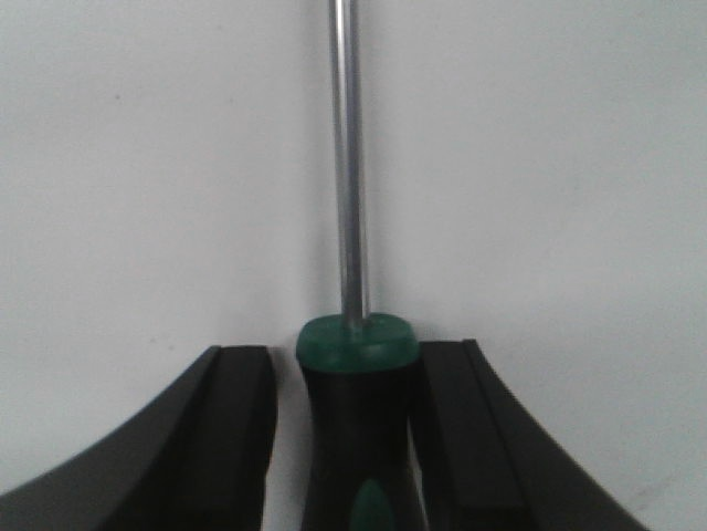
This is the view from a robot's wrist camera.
- If I'm looking through this camera, how far away is the spot at (199, 408)?
- About 9.3 centimeters.
- At what distance from the camera does the spot at (159, 280) appear?
- About 12.6 centimeters.
- What distance is the spot at (244, 266) from the camera at?
- About 12.5 centimeters.
- If I'm looking through this camera, how far away is the spot at (404, 91)?
- About 12.1 centimeters.
